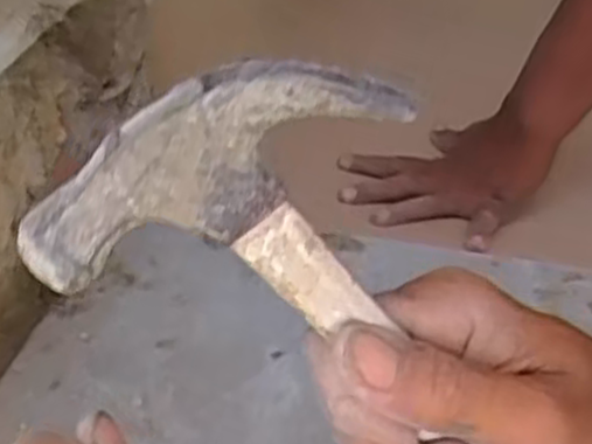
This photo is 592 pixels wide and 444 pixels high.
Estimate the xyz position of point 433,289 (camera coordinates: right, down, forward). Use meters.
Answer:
(0.044, 0.021, 0.287)

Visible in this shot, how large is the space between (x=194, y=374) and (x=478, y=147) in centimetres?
32.7

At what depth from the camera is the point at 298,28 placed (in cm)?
142.9

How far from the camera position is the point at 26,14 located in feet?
1.575

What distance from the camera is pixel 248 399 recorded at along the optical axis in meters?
0.506

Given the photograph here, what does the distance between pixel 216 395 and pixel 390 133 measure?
112.3cm

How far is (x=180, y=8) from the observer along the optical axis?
56.09 inches

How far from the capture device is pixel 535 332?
0.281 meters

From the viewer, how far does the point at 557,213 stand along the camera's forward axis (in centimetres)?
70.7

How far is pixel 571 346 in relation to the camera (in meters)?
0.279

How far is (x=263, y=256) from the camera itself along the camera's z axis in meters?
0.250

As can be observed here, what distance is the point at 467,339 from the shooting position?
281 mm

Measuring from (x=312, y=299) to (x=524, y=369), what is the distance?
0.070 m

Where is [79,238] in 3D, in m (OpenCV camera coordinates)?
(-0.055, 0.005, 0.234)

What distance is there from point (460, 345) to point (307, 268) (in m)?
0.060

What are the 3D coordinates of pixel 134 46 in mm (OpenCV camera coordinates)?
(-114, -124, 660)
